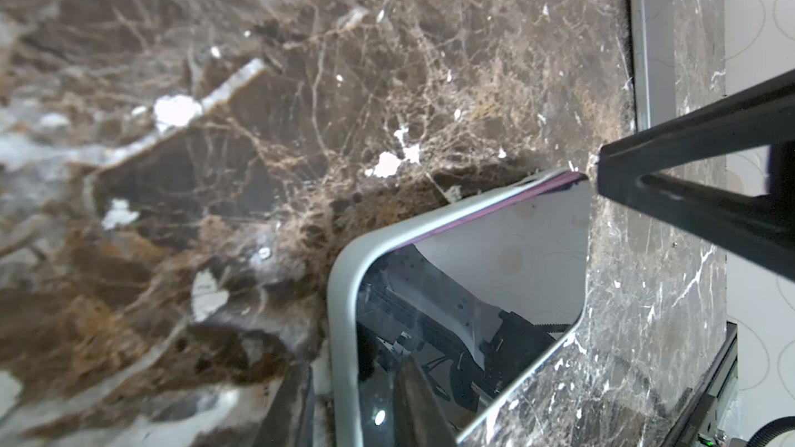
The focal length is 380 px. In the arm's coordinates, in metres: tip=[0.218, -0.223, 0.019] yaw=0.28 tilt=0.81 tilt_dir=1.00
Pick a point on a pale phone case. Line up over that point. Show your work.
Pale phone case: at (340, 299)
Spot straight below the gripper: (345, 384)
Error right in the image ~ -0.001 m
Error up in the image ~ 0.021 m
Image right, in the arm's axes = (cos(yaw), sin(yaw)) = (cos(0.28), sin(0.28)) = (0.961, 0.276)
Image up, in the arm's axes = (-sin(yaw), cos(yaw)) = (-0.276, 0.961)
Move = error right * image right + error up * image up = -0.001 * (0.961, 0.276) + 0.021 * (-0.276, 0.961) = (-0.007, 0.020) m
Target = tip + move = (0.218, -0.223) + (-0.007, 0.020) = (0.211, -0.203) m
Length of the move = sqrt((-0.007)**2 + 0.020**2) = 0.021 m
Lined up before the move (within 0.02 m)? 0.021 >= 0.02, so no
